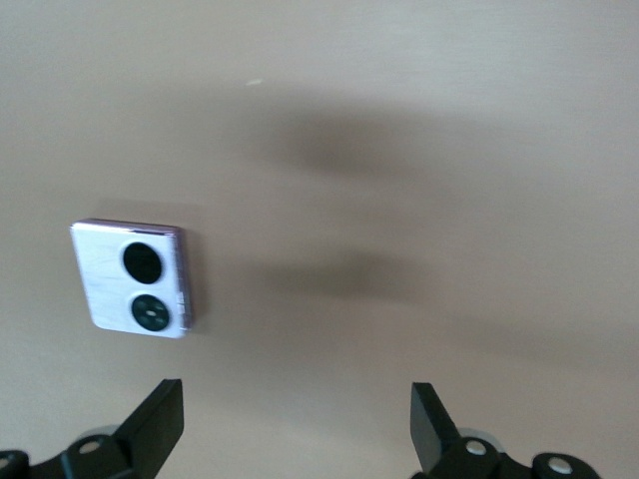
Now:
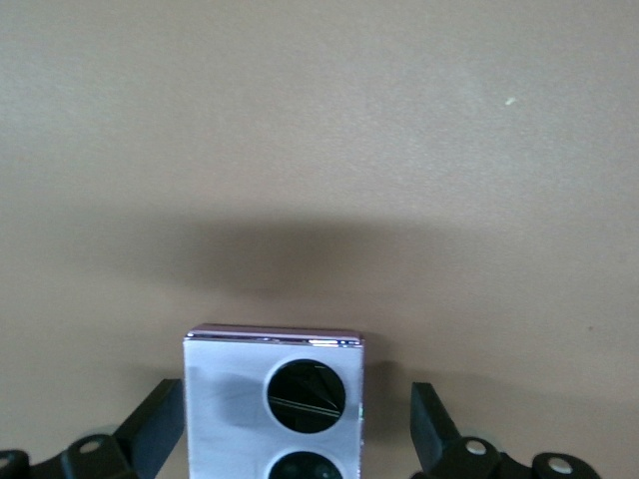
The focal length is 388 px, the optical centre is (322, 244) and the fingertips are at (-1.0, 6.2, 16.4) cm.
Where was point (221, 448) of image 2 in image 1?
[102, 290]
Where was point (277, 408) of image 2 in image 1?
[127, 269]
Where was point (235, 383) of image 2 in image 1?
[103, 253]
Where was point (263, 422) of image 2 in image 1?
[122, 277]
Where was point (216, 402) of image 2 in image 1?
[95, 263]
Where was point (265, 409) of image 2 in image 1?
[122, 269]
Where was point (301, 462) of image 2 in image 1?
[146, 300]
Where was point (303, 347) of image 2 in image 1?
[137, 235]
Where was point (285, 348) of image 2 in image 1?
[126, 234]
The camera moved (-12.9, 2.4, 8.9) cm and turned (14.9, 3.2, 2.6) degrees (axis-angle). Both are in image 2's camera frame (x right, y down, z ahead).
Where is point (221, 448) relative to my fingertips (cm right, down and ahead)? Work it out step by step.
Same point in image 1: (102, 290)
Lens distortion: small
With the camera's turn undone = (102, 290) rotated by (-14.9, -3.2, -2.6) degrees = (60, 414)
Shift in x = 60 - 221 = -161 px
Pixels from centre = 60 - 322 = -262 px
Depth = (focal length * move right - pixels from centre * move ahead) / shift = (388 * (-12.9) - (-262) * 8.9) / (-161) = (-5005.2 - (-2331.8)) / (-161) = -2673.4 / (-161) = 16.6 cm
Right of the camera = (x - centre x) * depth / focal length = (221 - 322) * 16.6 / 388 = -4.3 cm
Down from the camera = (y - centre y) * depth / focal length = (448 - 244) * 16.6 / 388 = 8.7 cm
Offset = (right, down, depth) - fingertips = (-4.3, 8.7, 16.6) - (-1.0, 6.2, 16.4) = (-3.3, 2.5, 0.2) cm
If I closed now, would that point be between the fingertips? no
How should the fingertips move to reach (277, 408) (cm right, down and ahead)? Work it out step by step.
Same point in image 1: (127, 269)
Lens distortion: small
With the camera's turn undone = (127, 269) rotated by (-14.9, -3.2, -2.6) degrees = (91, 387)
Shift in x = 91 - 277 = -186 px
Pixels from centre = 91 - 322 = -231 px
Depth = (focal length * move right - pixels from centre * move ahead) / shift = (388 * (-12.9) - (-231) * 8.9) / (-186) = (-5005.2 - (-2055.9)) / (-186) = -2949.3 / (-186) = 15.9 cm
Right of the camera = (x - centre x) * depth / focal length = (277 - 322) * 15.9 / 388 = -1.8 cm
Down from the camera = (y - centre y) * depth / focal length = (408 - 244) * 15.9 / 388 = 6.7 cm
Offset = (right, down, depth) - fingertips = (-1.8, 6.7, 15.9) - (-1.0, 6.2, 16.4) = (-0.8, 0.5, -0.5) cm
If I closed now, would that point be between the fingertips? yes
